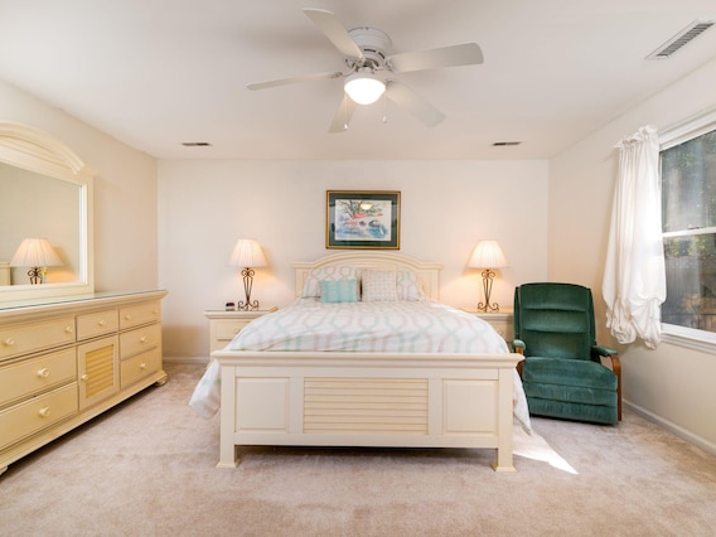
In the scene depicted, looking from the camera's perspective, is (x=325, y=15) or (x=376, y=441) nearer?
(x=325, y=15)

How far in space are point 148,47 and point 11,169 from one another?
1398 millimetres

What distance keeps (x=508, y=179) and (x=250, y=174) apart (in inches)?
123

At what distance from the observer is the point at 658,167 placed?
2624 millimetres

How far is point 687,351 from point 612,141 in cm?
183

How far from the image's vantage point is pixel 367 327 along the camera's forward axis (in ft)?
7.19

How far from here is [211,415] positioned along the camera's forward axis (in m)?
2.16

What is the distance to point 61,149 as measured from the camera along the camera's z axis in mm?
2836

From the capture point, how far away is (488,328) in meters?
2.22

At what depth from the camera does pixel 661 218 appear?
2612 millimetres

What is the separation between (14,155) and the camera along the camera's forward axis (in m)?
2.50

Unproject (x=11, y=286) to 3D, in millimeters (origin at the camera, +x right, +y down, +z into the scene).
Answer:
(-2358, 125, 2451)

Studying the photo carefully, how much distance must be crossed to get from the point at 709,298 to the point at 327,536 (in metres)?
2.80

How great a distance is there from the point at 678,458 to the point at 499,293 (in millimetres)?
2336

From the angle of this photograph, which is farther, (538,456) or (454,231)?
(454,231)

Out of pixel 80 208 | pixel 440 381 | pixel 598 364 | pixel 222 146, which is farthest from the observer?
pixel 222 146

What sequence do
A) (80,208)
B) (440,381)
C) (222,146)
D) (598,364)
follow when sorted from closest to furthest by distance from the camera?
(440,381)
(598,364)
(80,208)
(222,146)

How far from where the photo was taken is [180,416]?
2.78 m

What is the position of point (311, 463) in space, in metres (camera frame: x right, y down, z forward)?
(-0.27, 1.16, 2.10)

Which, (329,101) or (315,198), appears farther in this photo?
(315,198)

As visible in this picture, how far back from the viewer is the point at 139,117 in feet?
10.1

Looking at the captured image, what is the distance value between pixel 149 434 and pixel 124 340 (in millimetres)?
900

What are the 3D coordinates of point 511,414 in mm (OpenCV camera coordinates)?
(888, 842, 2023)
